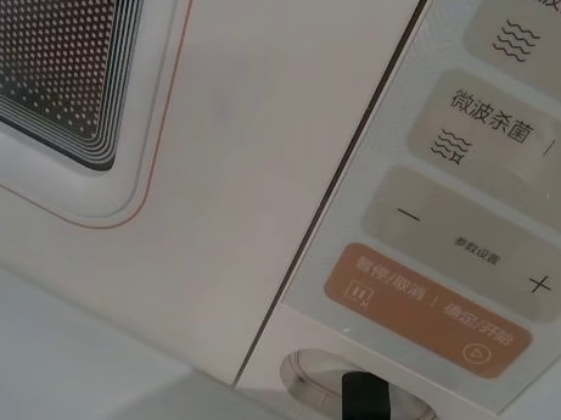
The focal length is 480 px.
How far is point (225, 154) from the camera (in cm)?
13.2
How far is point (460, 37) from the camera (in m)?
0.10
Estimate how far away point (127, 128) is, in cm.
13.8
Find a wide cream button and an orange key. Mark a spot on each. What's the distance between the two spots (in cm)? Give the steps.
Wide cream button: at (306, 365), depth: about 16.4 cm
Orange key: at (425, 311), depth: about 13.9 cm
Offset across the image: about 4.3 cm
Depth offset = 16.4 - 13.9 = 2.5 cm
Distance = sqrt(offset across the image^2 + depth offset^2) = sqrt(4.3^2 + 2.5^2) = 5.0 cm
